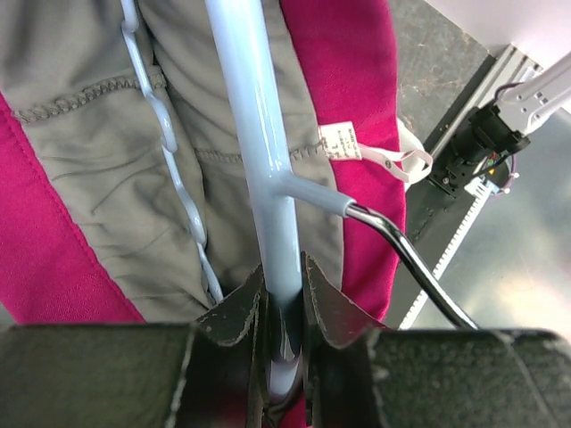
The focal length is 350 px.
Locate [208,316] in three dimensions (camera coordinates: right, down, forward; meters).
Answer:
(-0.019, 0.024, 0.082)

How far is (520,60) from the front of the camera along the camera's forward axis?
2.442 ft

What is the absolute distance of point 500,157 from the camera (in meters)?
0.593

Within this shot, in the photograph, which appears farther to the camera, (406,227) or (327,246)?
(406,227)

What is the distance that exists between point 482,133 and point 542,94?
109 mm

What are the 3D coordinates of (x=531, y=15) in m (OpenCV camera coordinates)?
(0.481, -0.399, 0.691)

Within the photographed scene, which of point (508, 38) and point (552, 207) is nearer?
point (552, 207)

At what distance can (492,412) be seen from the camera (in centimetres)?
2.9

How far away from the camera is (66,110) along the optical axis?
0.179 metres

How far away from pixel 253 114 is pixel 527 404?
0.235 ft

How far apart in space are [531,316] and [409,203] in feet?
0.933

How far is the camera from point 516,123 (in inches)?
19.20

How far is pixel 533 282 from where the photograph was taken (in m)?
0.612

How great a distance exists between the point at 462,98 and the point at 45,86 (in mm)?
718

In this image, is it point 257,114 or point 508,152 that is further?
point 508,152

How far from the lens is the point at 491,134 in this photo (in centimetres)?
52.8

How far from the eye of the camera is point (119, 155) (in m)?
0.189

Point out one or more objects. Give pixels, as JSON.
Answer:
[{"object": "small white label", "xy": [339, 141]}, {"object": "dark metal hook", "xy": [404, 257]}, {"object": "light-blue hanger", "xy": [259, 134]}]
